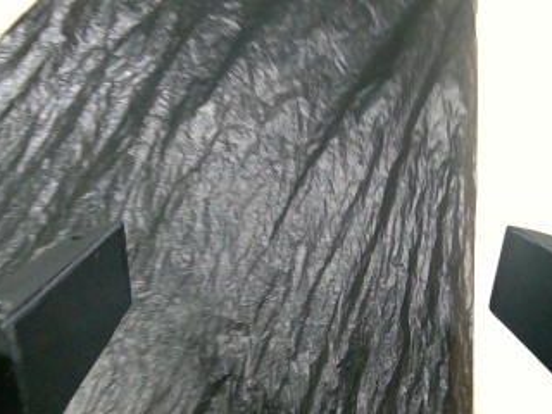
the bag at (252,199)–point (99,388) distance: 8 centimeters
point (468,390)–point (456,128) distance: 10 centimeters
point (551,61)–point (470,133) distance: 6 centimeters
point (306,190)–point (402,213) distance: 4 centimeters
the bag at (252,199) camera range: 14 centimeters
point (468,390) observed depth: 11 centimeters
